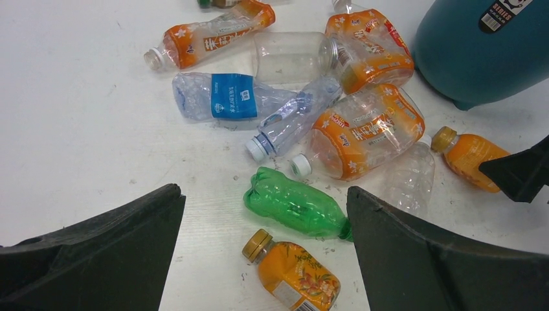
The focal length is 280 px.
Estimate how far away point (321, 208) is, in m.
0.35
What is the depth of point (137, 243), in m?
0.10
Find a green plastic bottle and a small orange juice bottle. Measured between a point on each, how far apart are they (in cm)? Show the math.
Green plastic bottle: pixel (281, 199), depth ≈ 34.2 cm
Small orange juice bottle: pixel (467, 149), depth ≈ 41.4 cm
Gap across the image ≈ 28.8 cm
Depth gap = 41.4 - 34.2 = 7.2 cm
Distance = sqrt(gap across the image^2 + depth gap^2) = sqrt(28.8^2 + 7.2^2) = 29.7 cm
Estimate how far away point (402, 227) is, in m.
0.09
